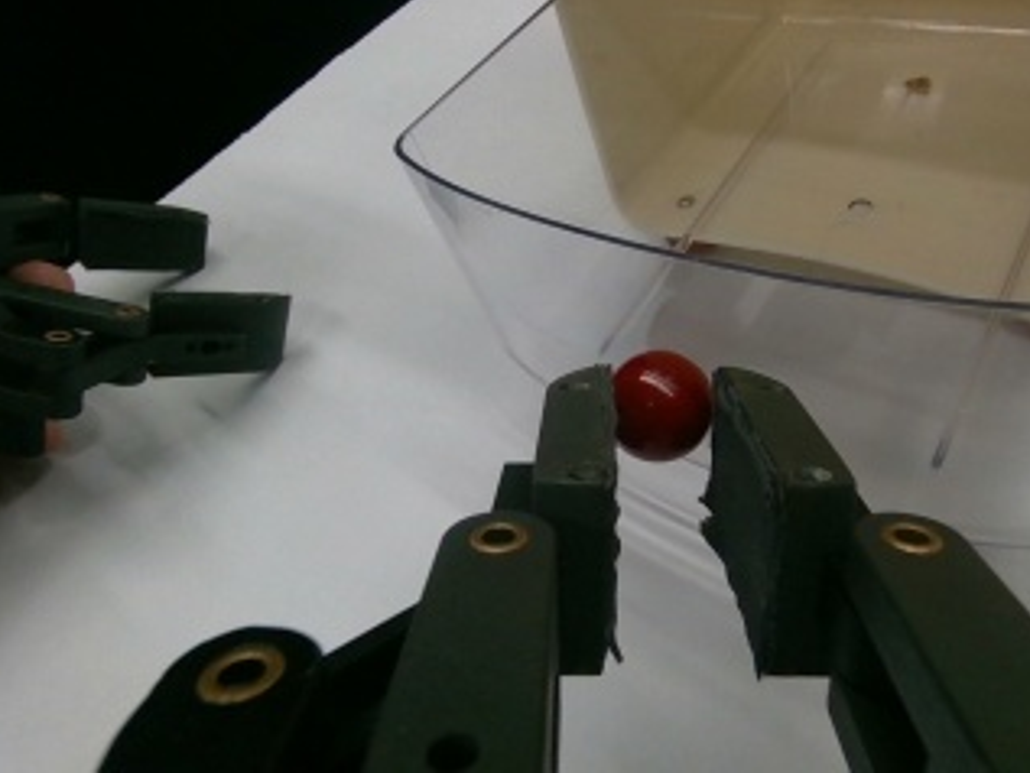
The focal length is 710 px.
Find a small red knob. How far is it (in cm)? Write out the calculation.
Pixel: (664, 401)
Opposite edges: (662, 352), (662, 459)
Apparent size = 459 − 352 = 107 px
Real size ≈ 1.7 cm
Depth = focal length × real size ÷ apparent size = 710 × 1.7 ÷ 107 = 11.3 cm
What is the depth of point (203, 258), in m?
0.271
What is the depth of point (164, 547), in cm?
19.3
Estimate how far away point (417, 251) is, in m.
0.245
